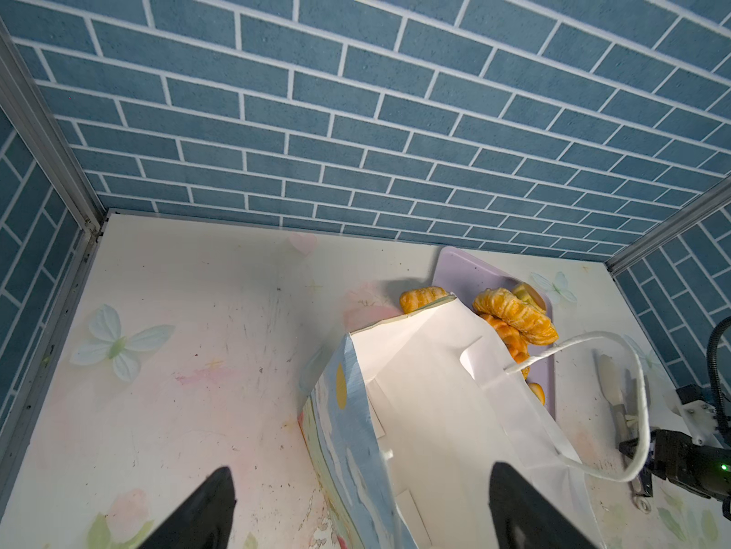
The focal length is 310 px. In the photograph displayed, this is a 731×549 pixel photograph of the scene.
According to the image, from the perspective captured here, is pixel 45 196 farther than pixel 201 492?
Yes

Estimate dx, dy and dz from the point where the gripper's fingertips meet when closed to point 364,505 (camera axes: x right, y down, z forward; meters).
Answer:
(0.001, 0.091, 0.113)

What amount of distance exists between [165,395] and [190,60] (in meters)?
0.388

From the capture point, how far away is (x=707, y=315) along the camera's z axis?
2.285ft

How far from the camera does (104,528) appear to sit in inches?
12.18

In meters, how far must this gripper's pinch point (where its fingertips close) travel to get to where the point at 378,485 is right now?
0.109

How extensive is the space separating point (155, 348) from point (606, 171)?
0.824m

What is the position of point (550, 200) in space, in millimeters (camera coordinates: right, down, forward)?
(380, -139, 650)

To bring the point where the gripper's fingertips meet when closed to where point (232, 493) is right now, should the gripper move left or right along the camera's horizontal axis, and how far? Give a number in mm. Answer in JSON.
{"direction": "left", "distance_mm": 36}

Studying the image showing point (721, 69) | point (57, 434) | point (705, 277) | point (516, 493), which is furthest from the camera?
point (705, 277)

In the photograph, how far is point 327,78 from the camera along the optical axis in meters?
0.415

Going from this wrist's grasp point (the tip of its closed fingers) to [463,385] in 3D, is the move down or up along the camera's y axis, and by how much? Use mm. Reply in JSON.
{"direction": "down", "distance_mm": 40}

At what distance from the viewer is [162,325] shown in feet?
1.450

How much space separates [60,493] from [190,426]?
0.134 m

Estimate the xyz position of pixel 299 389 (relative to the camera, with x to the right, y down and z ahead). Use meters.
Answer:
(-0.098, 0.160, 0.443)

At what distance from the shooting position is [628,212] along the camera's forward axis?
0.716 meters

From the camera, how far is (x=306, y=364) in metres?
0.467

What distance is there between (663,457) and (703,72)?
531 millimetres

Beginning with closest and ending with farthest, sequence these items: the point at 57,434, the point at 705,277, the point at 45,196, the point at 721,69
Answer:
the point at 57,434
the point at 45,196
the point at 721,69
the point at 705,277

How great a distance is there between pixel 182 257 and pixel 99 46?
25.9cm

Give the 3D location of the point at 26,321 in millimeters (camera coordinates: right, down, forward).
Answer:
(-447, 57, 396)

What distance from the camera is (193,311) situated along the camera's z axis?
466mm

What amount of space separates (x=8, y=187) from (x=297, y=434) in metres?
0.457

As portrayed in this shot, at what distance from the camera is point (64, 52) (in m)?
0.358

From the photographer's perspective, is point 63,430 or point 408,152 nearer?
point 63,430

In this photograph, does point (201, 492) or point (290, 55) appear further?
point (290, 55)

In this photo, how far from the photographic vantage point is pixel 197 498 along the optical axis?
7.6cm
